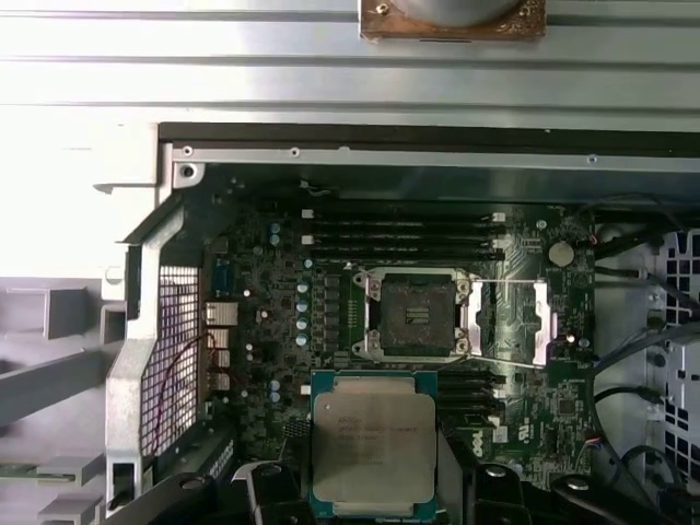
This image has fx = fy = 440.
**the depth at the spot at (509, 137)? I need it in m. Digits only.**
0.20

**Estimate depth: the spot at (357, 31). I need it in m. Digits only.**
0.37

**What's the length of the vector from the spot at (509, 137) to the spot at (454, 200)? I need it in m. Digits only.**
0.14

